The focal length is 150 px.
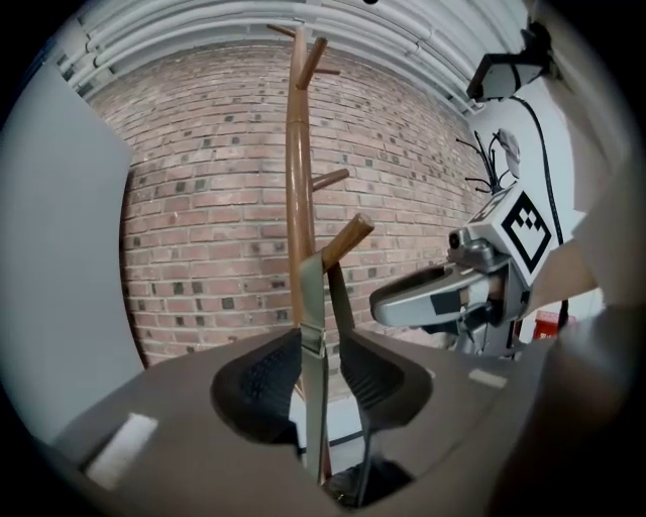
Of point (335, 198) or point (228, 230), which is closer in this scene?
point (228, 230)

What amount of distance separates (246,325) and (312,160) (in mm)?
642

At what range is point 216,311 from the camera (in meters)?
0.436

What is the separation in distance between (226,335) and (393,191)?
0.881m

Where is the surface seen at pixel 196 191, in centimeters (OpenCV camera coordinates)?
(-43.2, -22.8, 40.7)

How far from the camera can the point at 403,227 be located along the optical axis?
63.3 centimetres

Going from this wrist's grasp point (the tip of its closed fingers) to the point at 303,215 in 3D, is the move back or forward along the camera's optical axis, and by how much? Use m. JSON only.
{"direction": "forward", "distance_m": 0.057}

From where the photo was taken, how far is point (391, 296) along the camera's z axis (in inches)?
5.23

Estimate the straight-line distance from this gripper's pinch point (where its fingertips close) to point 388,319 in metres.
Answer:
0.051

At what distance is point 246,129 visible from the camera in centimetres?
44.1

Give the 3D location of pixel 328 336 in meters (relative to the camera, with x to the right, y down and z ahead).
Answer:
(0.021, 0.303, 0.547)

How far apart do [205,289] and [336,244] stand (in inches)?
20.16

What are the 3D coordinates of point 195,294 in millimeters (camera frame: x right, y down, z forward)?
(-427, 122, 415)

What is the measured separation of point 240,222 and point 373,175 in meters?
0.558

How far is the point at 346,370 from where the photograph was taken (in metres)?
0.089

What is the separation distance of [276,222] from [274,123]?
413mm

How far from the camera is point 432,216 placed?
694mm

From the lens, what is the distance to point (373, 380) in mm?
63

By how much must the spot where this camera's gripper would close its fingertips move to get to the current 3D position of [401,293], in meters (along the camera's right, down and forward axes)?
(0.063, -0.021, 0.017)

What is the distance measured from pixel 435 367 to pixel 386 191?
0.694 m

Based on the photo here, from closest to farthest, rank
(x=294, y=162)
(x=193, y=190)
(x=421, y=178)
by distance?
(x=294, y=162)
(x=193, y=190)
(x=421, y=178)

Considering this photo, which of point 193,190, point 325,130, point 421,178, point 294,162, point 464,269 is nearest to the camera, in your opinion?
point 464,269

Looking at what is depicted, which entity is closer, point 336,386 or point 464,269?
point 464,269

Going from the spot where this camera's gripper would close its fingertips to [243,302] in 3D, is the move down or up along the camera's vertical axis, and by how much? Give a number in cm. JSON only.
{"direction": "down", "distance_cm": 9.4}

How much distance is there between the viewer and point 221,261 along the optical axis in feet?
1.446

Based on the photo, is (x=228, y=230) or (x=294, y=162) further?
(x=228, y=230)

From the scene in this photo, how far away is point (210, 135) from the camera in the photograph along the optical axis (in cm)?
40.4
